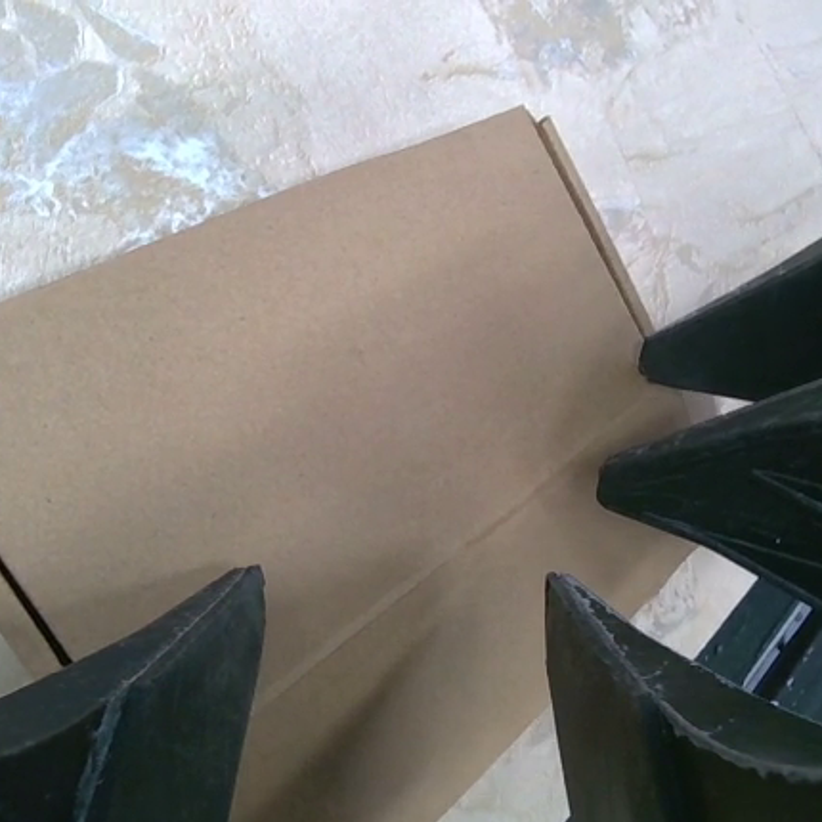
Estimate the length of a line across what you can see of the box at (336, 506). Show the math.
Real span ~ 13.8 cm
Opposite edges: (179, 234), (487, 767)
Span in pixels = sqrt((487 - 179)**2 + (767 - 234)**2) = 616 px
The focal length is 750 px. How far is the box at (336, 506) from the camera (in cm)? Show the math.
Distance from the camera = focal length * real span / span in pixels = 750 * 13.8 / 616 = 16.8 cm
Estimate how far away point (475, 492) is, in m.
0.184
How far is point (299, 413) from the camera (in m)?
0.164
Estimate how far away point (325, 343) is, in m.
0.170
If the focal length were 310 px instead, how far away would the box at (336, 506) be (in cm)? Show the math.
Distance from the camera = focal length * real span / span in pixels = 310 * 13.8 / 616 = 6.9 cm
